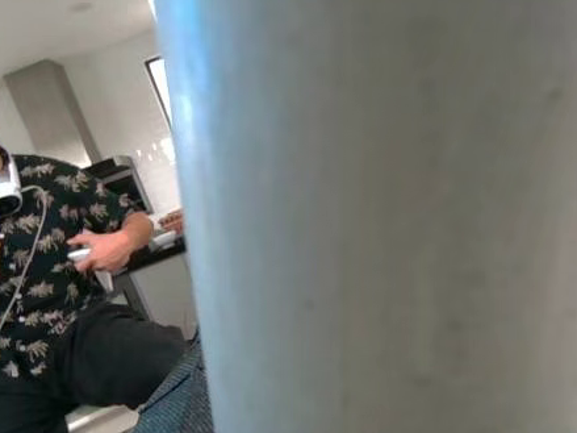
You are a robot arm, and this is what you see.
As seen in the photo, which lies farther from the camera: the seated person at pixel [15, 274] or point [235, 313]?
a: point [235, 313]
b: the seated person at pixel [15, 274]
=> b
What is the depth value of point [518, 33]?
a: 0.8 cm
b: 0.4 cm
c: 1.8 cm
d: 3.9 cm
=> d
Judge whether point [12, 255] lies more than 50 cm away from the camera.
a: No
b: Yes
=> b
